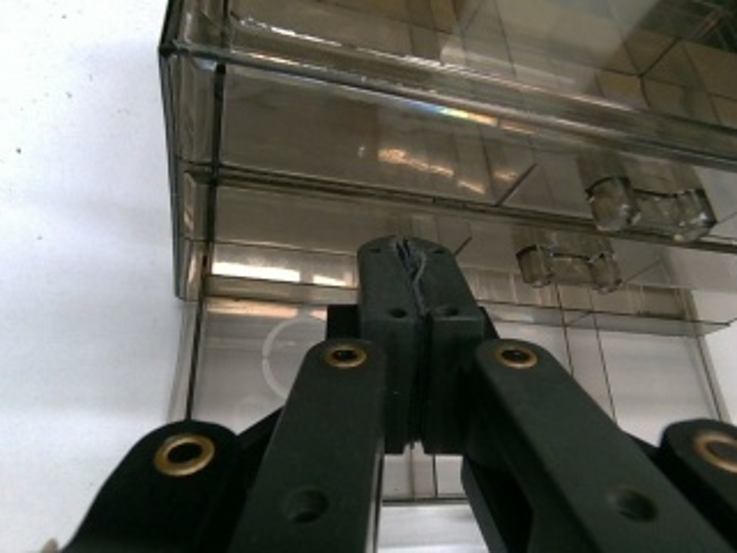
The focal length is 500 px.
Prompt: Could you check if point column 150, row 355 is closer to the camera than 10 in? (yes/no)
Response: Yes

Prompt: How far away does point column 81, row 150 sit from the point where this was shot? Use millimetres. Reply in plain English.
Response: The estimated depth of point column 81, row 150 from the camera is 182 mm.

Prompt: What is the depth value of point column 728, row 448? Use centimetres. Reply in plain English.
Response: Point column 728, row 448 lies at roughly 6.1 cm from the camera.

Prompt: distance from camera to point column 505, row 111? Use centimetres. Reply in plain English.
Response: Point column 505, row 111 sits 10.1 cm from the camera.

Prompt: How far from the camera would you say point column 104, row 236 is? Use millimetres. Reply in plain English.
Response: The estimated depth of point column 104, row 236 from the camera is 171 mm.

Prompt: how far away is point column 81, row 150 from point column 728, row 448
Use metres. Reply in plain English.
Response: Point column 728, row 448 and point column 81, row 150 sit about 0.204 m from each other.

